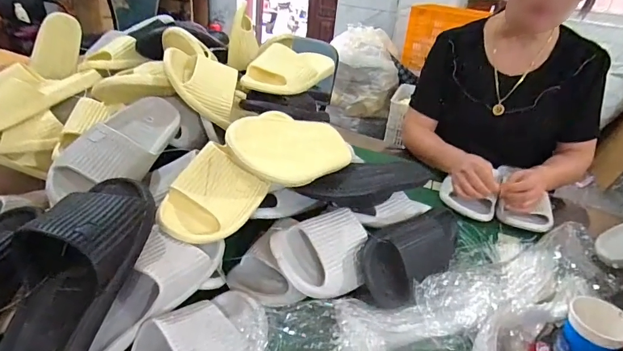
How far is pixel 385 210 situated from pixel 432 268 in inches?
4.62

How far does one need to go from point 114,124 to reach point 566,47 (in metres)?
1.00

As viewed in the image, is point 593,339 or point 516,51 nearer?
point 593,339

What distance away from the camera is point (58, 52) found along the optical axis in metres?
1.00

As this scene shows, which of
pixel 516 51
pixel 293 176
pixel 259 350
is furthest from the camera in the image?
pixel 516 51

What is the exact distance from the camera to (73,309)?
0.40 metres

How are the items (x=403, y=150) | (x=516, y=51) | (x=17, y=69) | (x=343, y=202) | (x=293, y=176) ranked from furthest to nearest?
(x=403, y=150), (x=516, y=51), (x=17, y=69), (x=343, y=202), (x=293, y=176)

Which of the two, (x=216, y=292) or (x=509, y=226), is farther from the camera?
(x=509, y=226)

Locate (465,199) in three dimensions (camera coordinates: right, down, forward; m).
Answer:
(0.327, 0.050, 0.847)

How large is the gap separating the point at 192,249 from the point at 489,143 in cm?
83.2

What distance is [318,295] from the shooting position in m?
0.53

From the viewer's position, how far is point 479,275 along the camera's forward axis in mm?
576

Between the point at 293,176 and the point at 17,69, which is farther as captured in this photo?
the point at 17,69

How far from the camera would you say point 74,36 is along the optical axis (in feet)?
3.40

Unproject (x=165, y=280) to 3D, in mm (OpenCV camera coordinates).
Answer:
(-166, 120, 454)

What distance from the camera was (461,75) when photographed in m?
1.06

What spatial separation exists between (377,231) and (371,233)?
1.0cm

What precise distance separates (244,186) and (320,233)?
0.13 m

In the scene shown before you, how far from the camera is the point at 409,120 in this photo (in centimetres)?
111.1

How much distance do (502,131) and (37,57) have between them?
1.17 metres

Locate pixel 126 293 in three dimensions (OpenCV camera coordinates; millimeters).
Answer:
(-220, 140, 474)

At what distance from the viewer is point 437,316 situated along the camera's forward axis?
1.734 ft

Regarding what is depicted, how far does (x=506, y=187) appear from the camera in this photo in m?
0.85
